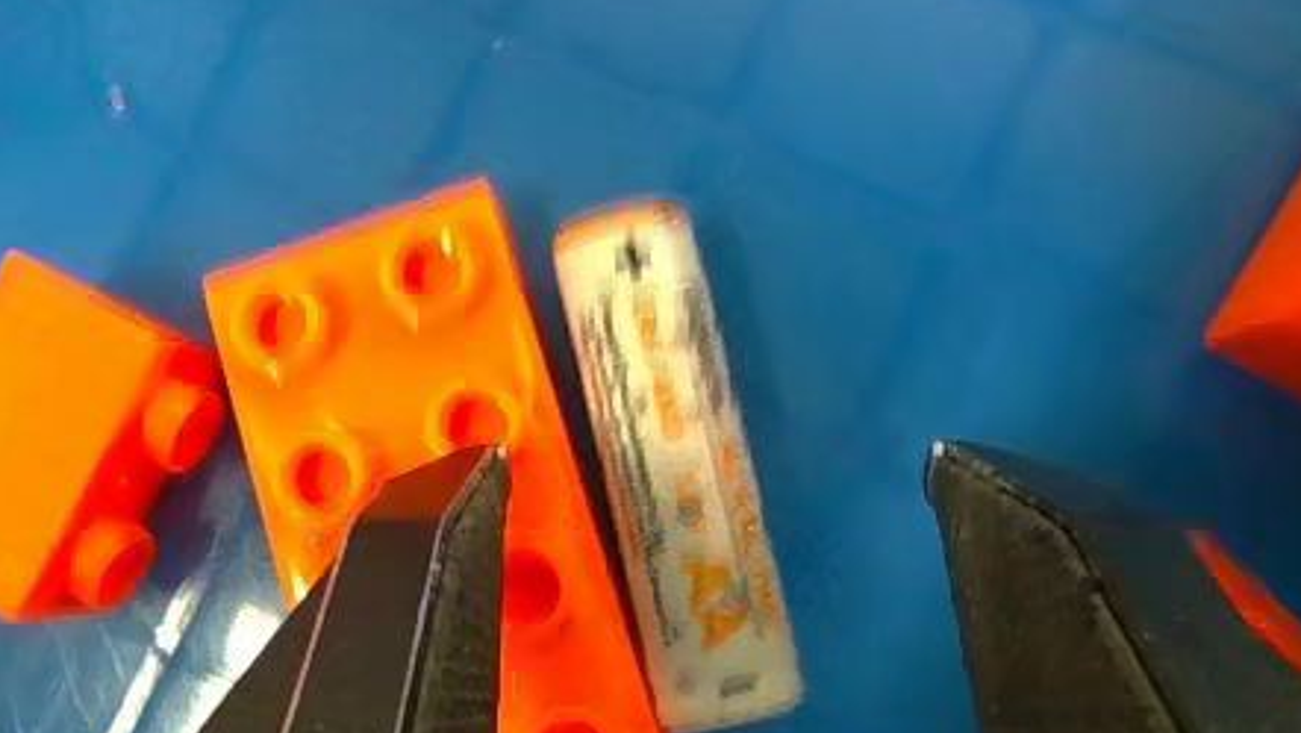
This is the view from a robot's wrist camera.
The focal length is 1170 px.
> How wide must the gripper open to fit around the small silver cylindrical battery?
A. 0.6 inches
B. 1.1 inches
A
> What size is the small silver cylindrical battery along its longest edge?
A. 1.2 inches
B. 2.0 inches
B
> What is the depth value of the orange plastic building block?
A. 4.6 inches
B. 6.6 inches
A
